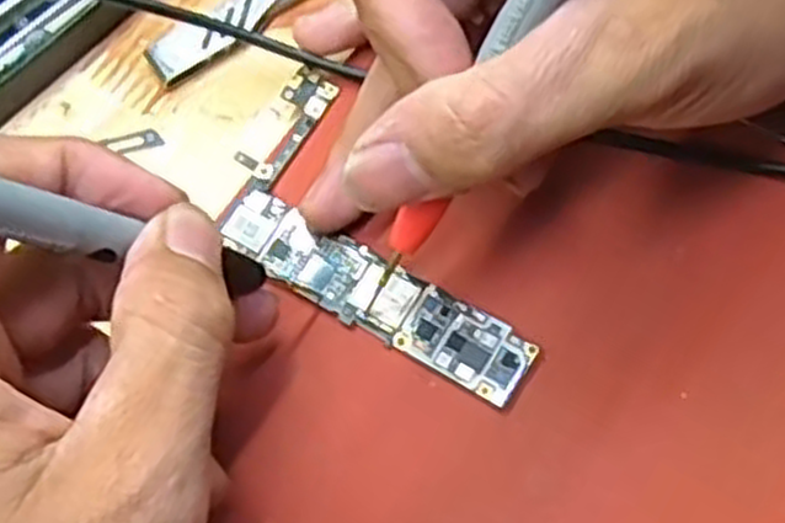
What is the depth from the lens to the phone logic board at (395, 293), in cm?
23.7
